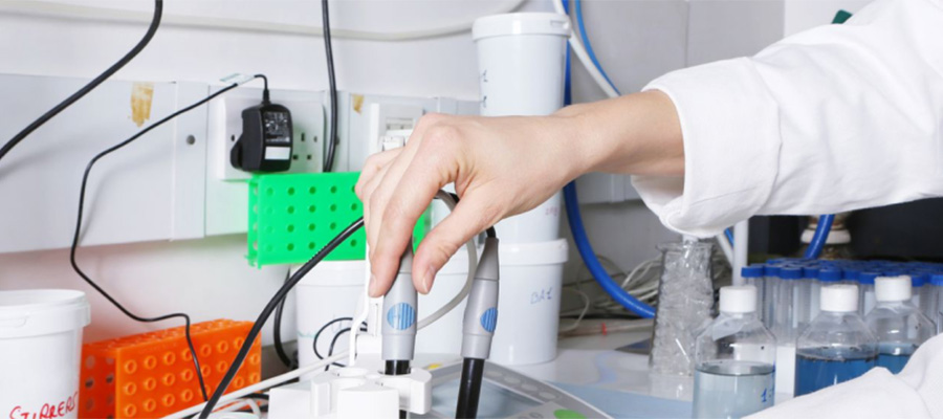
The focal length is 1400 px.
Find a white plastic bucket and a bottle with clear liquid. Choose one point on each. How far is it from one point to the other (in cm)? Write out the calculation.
White plastic bucket: at (524, 92), depth ≈ 141.7 cm
Bottle with clear liquid: at (834, 343), depth ≈ 131.7 cm
Gap across the image ≈ 37.8 cm
Depth gap = 141.7 - 131.7 = 10.0 cm
Distance = √(gap across the image² + depth gap²) = √(37.8² + 10.0²) = 39.1 cm
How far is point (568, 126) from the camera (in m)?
1.014
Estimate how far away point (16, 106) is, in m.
1.175
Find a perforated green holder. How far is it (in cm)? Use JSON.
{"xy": [305, 218], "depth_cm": 131.8}
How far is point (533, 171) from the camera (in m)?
0.993
